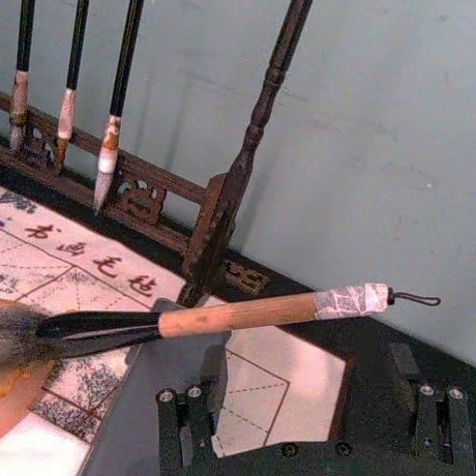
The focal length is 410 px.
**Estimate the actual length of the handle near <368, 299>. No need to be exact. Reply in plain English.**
Measured end to end, the handle near <368, 299> is approximately 0.11 meters.

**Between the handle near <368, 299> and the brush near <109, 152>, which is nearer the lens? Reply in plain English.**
In the depth comparison of the brush near <109, 152> and the handle near <368, 299>, the closer one is the handle.

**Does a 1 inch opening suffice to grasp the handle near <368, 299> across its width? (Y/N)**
Y

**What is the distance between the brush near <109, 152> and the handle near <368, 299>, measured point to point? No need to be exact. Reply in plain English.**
The brush near <109, 152> and the handle near <368, 299> are 0.23 meters apart.

